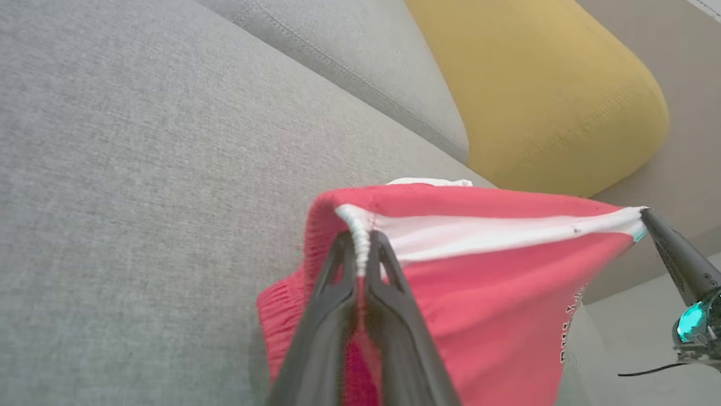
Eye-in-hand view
Give me the depth of pixel (434, 22). Give it in millimeters. about 1053 millimeters
What's nearer the camera in this picture, pixel (295, 11) or pixel (73, 397)? pixel (73, 397)
What's farther from the viewpoint: pixel (694, 203) or pixel (145, 287)? pixel (694, 203)
What depth does the camera see pixel (408, 232) at (millimeters)? about 129 millimeters
Straight-line distance, pixel (694, 203) to pixel (62, 192) (millimeters)? about 1028 millimeters
Where along the depth axis is pixel (62, 192), counting from the camera (millimeters)? about 118 millimeters
Find the distance between pixel (73, 397) and pixel (408, 232). Give it in millimeters. about 117 millimeters
